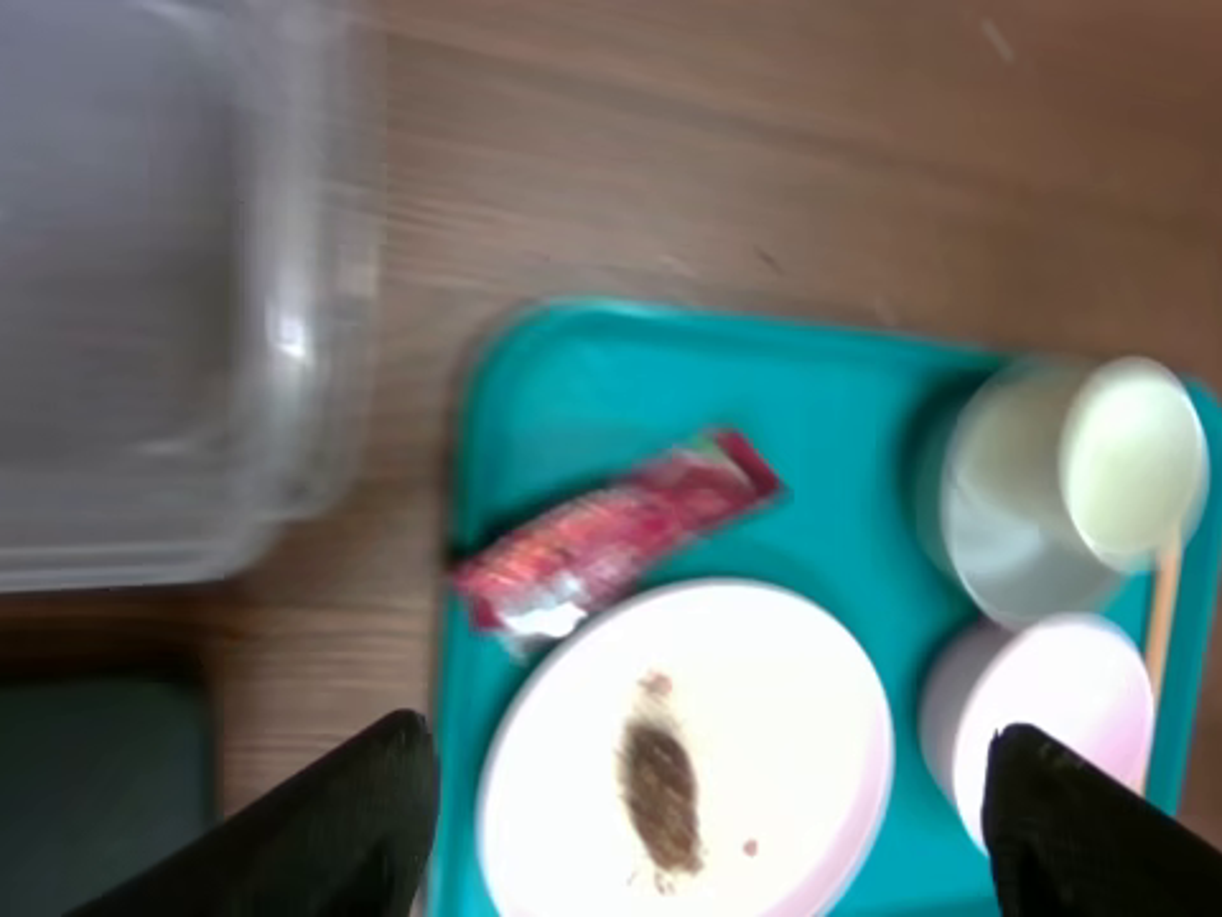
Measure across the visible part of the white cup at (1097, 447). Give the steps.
Actual size ≈ 10.1 cm
Endpoints: (980, 390), (1202, 498)
Apparent size = √((1202 - 980)² + (498 - 390)²) = 247 px
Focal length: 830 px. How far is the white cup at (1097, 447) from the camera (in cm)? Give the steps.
Depth = focal length × actual size / apparent size = 830 × 10.1 / 247 = 33.9 cm
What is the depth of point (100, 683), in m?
0.273
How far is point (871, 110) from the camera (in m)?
0.366
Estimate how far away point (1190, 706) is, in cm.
46.8
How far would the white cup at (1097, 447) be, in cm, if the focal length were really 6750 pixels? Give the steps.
Depth = focal length × actual size / apparent size = 6750 × 10.1 / 247 = 276.0 cm
